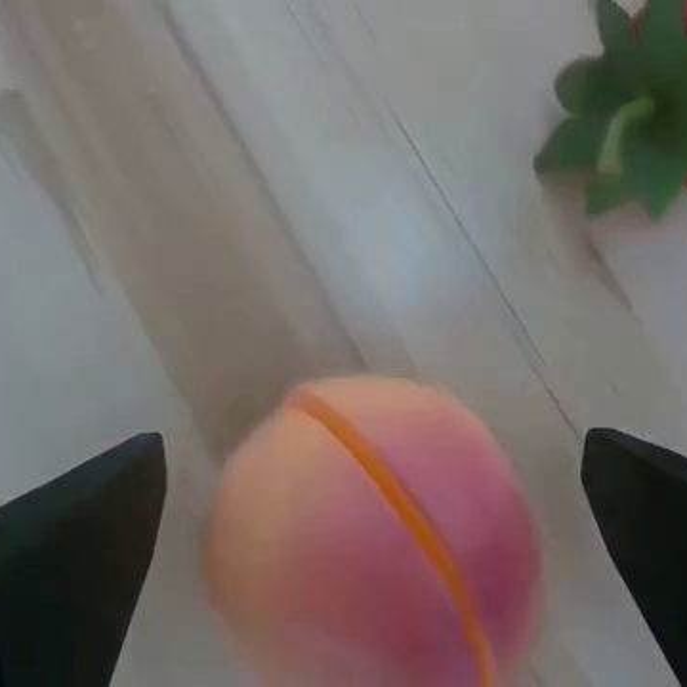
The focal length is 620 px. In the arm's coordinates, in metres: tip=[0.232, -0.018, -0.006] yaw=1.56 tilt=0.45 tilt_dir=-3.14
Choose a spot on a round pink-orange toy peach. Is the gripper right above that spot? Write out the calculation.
Round pink-orange toy peach: at (373, 535)
Where the gripper would land: (376, 453)
Error right in the image ~ -0.002 m
Error up in the image ~ -0.011 m
Image right, in the arm's axes = (cos(yaw), sin(yaw)) = (cos(1.56), sin(1.56)) = (0.011, 1.000)
Image up, in the arm's axes = (-sin(yaw), cos(yaw)) = (-1.000, 0.011)
Move = error right * image right + error up * image up = -0.002 * (0.011, 1.000) + (-0.011) * (-1.000, 0.011) = (0.011, -0.002) m
Target = tip + move = (0.232, -0.018) + (0.011, -0.002) = (0.243, -0.020) m
Distance to move = sqrt(0.011**2 + (-0.002)**2) = 0.011 m
Lined up (within 0.02 m)? 0.011 < 0.02, so yes
